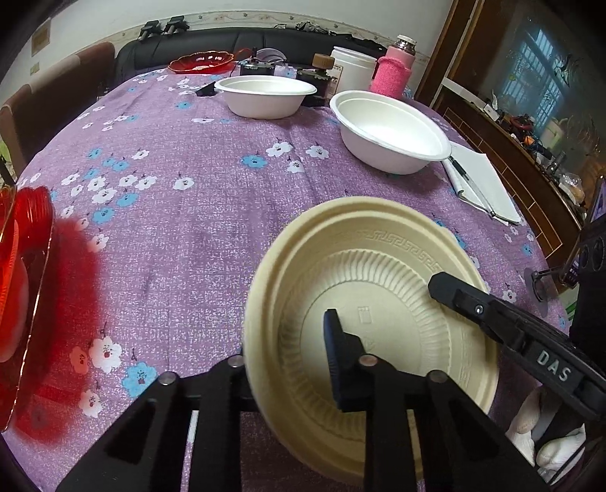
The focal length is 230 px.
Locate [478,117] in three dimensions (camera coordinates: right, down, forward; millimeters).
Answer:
(875, -688, 753)

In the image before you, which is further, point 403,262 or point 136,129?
point 136,129

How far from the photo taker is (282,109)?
0.24 metres

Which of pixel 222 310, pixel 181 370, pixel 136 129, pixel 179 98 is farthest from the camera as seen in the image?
pixel 179 98

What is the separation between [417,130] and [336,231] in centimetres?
25.0

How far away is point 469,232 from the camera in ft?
0.73

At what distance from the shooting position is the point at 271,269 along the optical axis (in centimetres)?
9.4

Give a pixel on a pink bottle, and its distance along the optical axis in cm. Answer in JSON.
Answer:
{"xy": [394, 72], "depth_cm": 37.7}

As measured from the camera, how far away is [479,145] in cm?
78.1

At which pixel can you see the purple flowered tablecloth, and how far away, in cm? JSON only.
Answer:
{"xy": [182, 227], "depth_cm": 15.2}

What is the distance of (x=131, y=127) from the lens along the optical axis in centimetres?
21.8

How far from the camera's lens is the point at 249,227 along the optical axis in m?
0.16

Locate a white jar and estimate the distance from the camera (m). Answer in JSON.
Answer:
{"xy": [352, 68], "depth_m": 0.293}

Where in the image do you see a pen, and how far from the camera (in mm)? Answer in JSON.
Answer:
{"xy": [459, 168], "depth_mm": 294}

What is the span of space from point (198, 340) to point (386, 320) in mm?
115

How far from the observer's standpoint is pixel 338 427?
0.09 metres

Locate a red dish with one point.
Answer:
[201, 61]

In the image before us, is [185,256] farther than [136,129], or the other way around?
[136,129]

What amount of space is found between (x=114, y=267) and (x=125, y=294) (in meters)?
0.03

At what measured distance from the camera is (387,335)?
134 millimetres

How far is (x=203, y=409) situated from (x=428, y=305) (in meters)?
0.14

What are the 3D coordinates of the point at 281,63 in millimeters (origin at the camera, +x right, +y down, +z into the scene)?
(-36, -331, 301)
